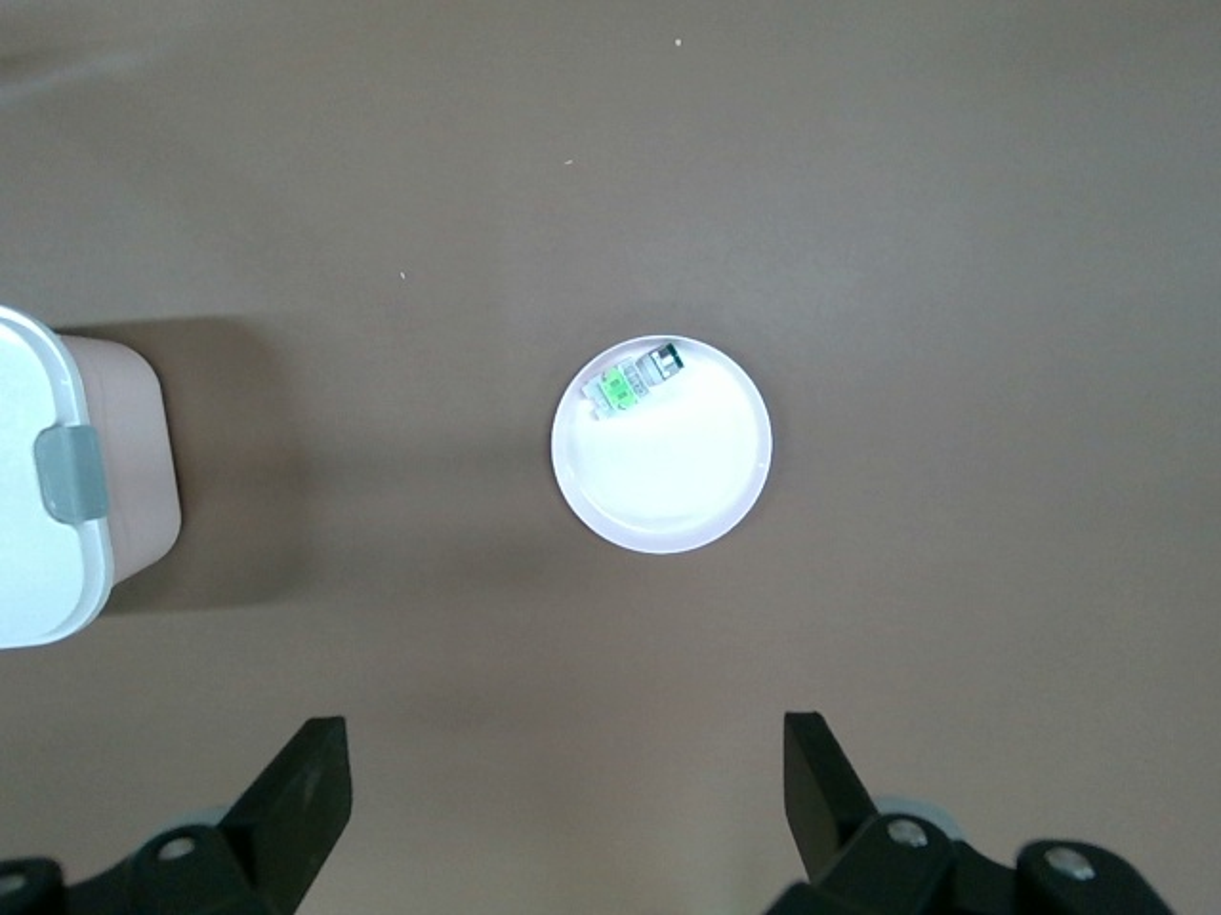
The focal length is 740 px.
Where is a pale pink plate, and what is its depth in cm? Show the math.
Position in the image: (668, 487)
Edge pixels: (552, 445), (771, 445)
Size in pixels = 771 - 552 = 219 px
True size ≈ 18.5 cm
Distance = focal length * true size / size in pixels = 740 * 18.5 / 219 = 62.5 cm
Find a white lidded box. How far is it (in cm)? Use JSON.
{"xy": [29, 572], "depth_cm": 50.3}
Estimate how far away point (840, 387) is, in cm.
62.7
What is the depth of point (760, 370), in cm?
62.6
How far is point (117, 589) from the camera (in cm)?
66.6
